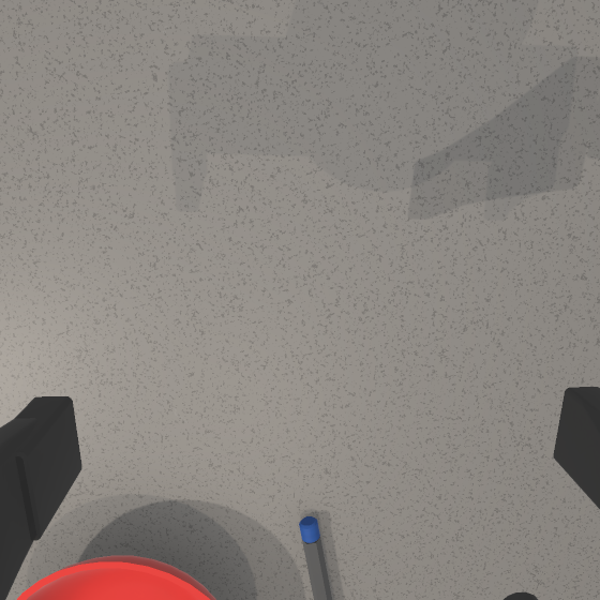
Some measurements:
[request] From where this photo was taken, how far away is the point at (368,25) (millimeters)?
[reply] It's roughly 187 millimeters from the lens.
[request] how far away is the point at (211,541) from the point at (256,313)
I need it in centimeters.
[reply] Roughly 11.1 centimeters in a straight line.
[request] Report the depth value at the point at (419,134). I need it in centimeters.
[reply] Maybe 19.5 centimeters.
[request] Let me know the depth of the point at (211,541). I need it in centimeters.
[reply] 23.1 centimeters or so.
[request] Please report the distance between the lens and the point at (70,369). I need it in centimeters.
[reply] Its depth is about 21.4 centimeters.
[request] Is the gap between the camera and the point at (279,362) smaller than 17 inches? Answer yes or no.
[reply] Yes
